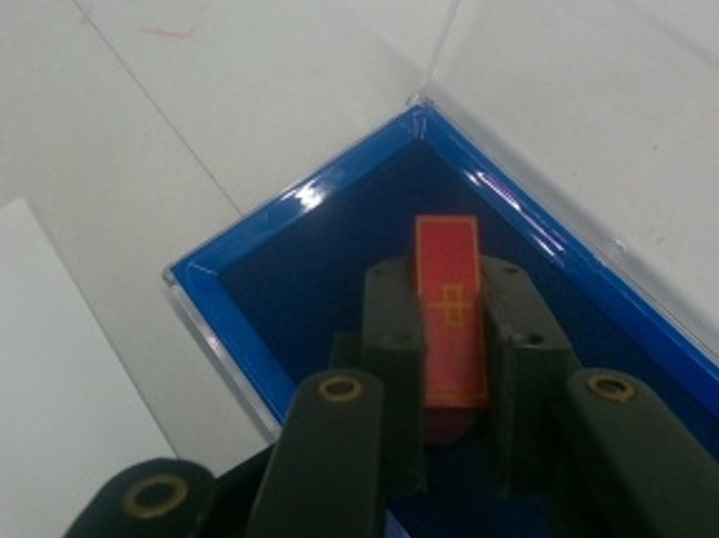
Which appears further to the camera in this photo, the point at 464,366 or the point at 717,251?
the point at 717,251

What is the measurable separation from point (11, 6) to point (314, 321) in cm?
17.9

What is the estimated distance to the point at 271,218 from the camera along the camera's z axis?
0.460 feet

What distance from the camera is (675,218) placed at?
0.490 feet

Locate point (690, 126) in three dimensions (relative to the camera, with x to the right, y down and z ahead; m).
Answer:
(0.103, -0.044, 0.162)

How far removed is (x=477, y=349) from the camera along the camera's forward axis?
8.7 centimetres

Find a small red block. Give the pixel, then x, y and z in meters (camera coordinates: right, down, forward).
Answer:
(452, 311), at (0.015, 0.007, 0.090)

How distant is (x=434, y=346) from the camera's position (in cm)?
8.7

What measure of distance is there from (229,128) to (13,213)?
0.222 feet

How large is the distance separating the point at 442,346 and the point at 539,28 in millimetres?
145

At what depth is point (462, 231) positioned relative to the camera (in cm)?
9.6

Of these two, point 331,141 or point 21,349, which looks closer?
point 21,349

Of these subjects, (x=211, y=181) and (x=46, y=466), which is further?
(x=211, y=181)

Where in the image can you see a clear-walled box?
(314,261)

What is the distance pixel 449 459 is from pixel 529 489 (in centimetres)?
2.5

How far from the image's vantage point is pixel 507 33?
0.607 ft

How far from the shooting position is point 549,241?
130 millimetres

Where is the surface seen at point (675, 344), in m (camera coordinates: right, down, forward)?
(0.070, 0.017, 0.116)

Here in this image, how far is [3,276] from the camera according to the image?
0.158 meters
